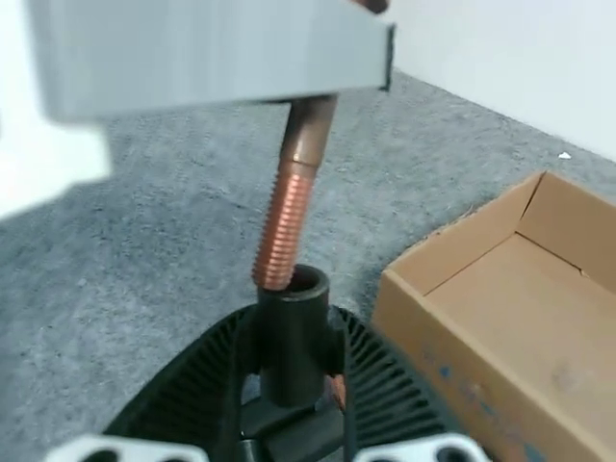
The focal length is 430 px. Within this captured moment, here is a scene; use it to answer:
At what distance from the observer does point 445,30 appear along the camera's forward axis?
46.3 cm

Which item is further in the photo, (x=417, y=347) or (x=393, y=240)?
(x=393, y=240)

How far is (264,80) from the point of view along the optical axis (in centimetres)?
6.3

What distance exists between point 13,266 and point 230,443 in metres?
0.235

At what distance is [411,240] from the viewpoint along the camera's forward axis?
0.296 metres

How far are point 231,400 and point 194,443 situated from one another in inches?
0.54

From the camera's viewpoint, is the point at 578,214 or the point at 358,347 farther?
the point at 578,214

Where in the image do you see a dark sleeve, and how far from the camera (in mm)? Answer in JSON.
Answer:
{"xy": [291, 337], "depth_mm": 108}

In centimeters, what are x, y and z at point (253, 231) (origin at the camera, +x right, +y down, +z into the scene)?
(-4.4, 0.0, 29.0)

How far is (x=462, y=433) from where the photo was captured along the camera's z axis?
0.080 meters

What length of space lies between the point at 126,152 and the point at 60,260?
0.123 meters

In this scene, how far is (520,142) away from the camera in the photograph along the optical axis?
0.410 meters

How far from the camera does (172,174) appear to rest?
33.3 centimetres

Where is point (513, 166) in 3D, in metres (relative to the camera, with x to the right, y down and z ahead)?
(0.168, -0.057, 0.379)

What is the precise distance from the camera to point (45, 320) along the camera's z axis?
22.8cm

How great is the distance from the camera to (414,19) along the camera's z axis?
48.3 cm

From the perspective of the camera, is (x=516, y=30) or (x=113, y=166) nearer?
(x=113, y=166)

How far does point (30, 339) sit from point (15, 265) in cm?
5.9

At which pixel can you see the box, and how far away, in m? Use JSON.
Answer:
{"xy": [521, 299], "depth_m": 0.260}
